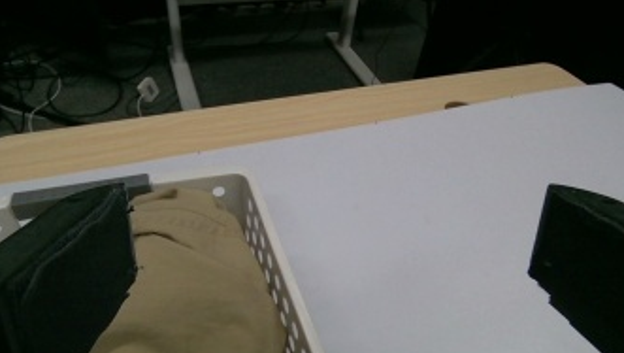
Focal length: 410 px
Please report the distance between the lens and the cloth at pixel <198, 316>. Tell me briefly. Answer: 18.6 cm from the camera.
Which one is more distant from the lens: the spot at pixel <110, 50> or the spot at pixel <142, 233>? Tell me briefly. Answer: That would be the spot at pixel <110, 50>.
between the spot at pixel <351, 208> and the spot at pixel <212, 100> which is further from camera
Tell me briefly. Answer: It would be the spot at pixel <212, 100>.
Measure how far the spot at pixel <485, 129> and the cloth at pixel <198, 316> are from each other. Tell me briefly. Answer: Around 40.6 cm.
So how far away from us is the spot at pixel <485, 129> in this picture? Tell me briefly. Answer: Depth: 47.9 cm.
